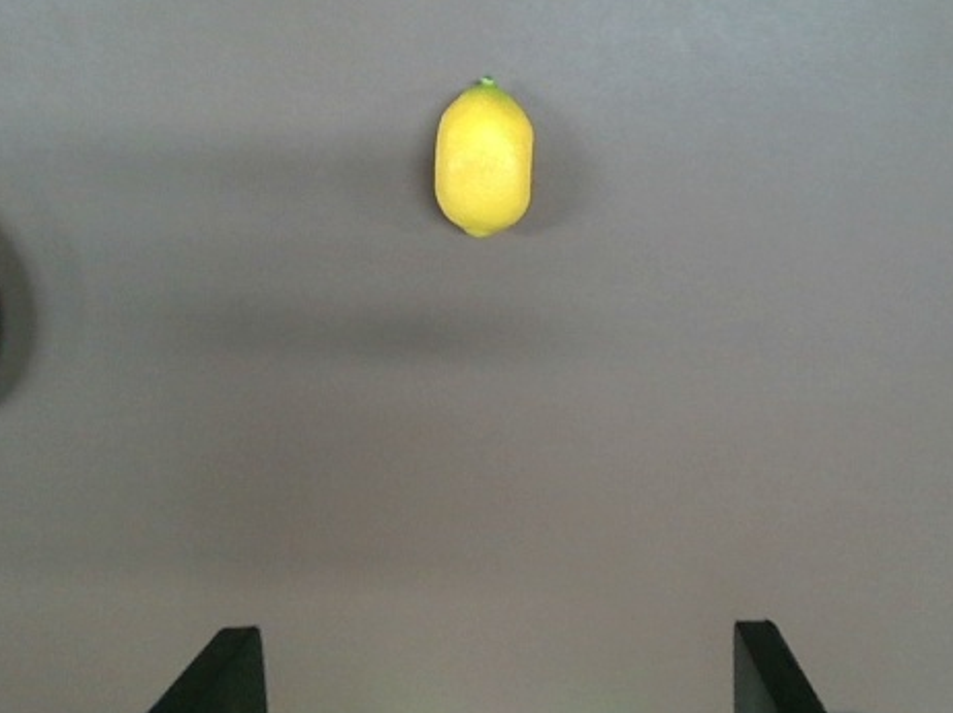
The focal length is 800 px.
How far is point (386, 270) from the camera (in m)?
0.537
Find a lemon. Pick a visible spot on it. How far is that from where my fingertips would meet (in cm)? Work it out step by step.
Where the fingertips would meet: at (501, 633), depth ≈ 16.4 cm
Lemon: at (487, 134), depth ≈ 45.4 cm
Forward = object depth - fingertip depth = 45.4 - 16.4 = 29.0 cm
Right of the fingertips ≈ -2.7 cm
Down from the fingertips ≈ -17.8 cm
Straight-line distance = √(forward² + right² + down²) = √(29.0² + (-2.7)² + (-17.8)²) = 34.1 cm
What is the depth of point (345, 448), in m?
0.582
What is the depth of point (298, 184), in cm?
51.7
